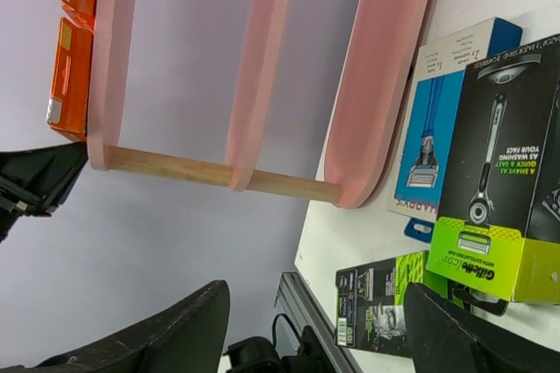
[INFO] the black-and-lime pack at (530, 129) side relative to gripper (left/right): right
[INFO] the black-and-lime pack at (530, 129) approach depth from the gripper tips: 5.7 in
